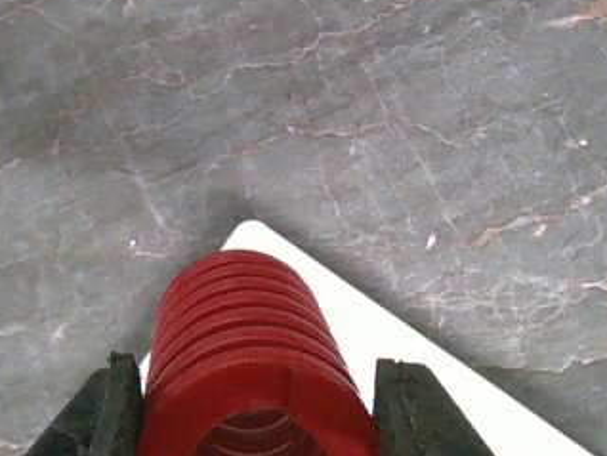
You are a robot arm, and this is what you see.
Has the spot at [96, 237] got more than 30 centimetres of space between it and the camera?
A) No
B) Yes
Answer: A
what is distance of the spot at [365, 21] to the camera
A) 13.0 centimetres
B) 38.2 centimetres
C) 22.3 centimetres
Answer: C
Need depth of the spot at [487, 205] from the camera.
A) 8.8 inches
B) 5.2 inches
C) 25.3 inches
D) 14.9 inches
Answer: A
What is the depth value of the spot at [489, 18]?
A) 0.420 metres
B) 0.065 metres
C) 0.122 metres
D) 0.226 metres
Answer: D
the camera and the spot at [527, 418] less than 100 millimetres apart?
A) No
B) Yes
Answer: A
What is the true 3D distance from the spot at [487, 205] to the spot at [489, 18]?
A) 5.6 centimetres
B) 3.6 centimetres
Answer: A
